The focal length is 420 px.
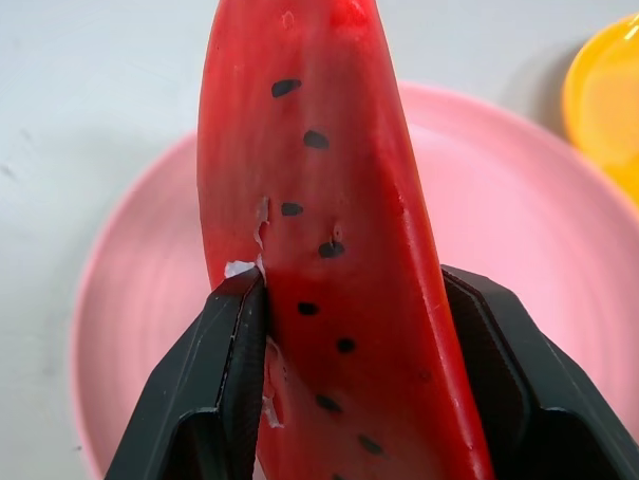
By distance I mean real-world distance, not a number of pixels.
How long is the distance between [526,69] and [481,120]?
78mm

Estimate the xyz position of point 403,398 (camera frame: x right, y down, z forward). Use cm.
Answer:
(1.3, 2.5, 6.6)

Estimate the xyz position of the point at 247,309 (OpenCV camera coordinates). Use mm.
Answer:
(-13, 13, 77)

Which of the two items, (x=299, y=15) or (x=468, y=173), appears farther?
(x=468, y=173)

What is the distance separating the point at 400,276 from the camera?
0.207ft

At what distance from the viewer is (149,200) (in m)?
0.174

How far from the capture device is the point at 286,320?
3.44 inches

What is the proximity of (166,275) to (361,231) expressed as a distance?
0.119m

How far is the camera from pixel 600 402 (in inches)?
2.38

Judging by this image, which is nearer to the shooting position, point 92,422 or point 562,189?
point 92,422

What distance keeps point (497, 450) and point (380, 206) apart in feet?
0.135

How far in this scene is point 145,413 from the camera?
0.198 ft

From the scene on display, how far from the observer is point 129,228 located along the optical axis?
0.167 metres

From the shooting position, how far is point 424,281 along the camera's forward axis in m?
0.062

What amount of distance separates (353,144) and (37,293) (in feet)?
0.531

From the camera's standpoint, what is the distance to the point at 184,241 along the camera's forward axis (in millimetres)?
172

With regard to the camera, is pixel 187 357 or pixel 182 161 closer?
pixel 187 357

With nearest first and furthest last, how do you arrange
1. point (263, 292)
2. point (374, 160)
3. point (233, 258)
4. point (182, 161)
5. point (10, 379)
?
1. point (374, 160)
2. point (263, 292)
3. point (233, 258)
4. point (10, 379)
5. point (182, 161)

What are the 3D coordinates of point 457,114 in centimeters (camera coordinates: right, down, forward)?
(6.6, -6.0, 20.0)

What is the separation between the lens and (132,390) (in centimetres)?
13.5

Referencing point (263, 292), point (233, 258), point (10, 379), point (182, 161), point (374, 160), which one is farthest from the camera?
point (182, 161)

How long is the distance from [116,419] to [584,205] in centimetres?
19.5
